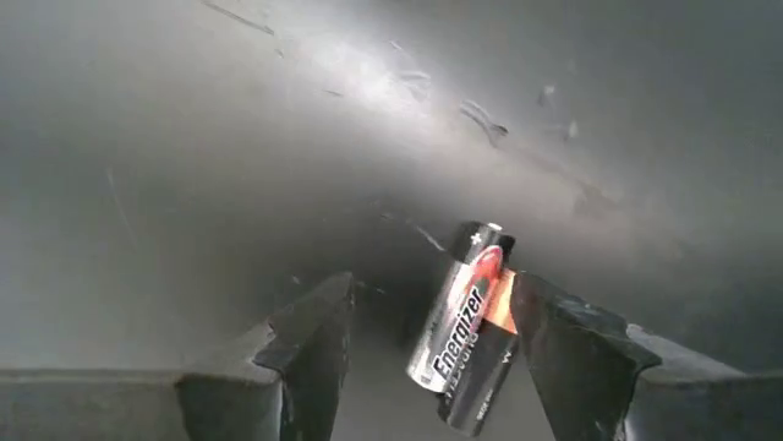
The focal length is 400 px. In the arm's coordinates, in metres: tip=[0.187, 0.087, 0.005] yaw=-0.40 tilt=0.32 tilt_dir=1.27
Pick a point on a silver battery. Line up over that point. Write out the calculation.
Silver battery: at (467, 321)
Going straight down, the gripper lands at: (430, 280)
Error right in the picture ~ 0.011 m
Error up in the picture ~ -0.011 m
Picture right, in the arm's axes = (cos(yaw), sin(yaw)) = (cos(-0.40), sin(-0.40)) = (0.921, -0.389)
Picture up, in the arm's axes = (-sin(yaw), cos(yaw)) = (0.389, 0.921)
Move = error right * picture right + error up * picture up = 0.011 * (0.921, -0.389) + (-0.011) * (0.389, 0.921) = (0.006, -0.014) m
New position = tip + move = (0.187, 0.087) + (0.006, -0.014) = (0.193, 0.073) m
Length of the move = sqrt(0.006**2 + (-0.014)**2) = 0.015 m
Lined up before moving (within 0.02 m)? 0.015 < 0.02, so yes
